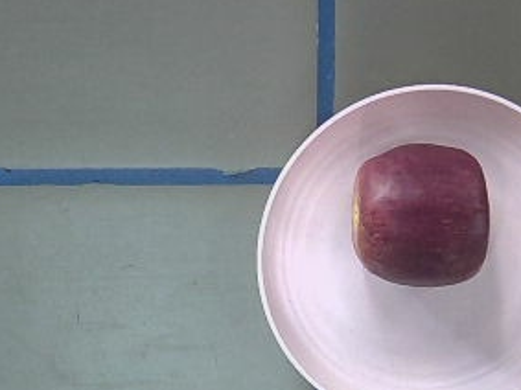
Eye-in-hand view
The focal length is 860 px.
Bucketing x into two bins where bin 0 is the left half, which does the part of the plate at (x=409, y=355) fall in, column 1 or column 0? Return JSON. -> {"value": "column 1"}
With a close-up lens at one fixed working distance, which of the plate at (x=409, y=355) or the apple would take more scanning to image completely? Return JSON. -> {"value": "the plate"}
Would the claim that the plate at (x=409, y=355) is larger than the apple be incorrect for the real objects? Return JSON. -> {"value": "no"}
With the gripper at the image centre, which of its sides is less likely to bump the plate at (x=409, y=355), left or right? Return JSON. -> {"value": "left"}
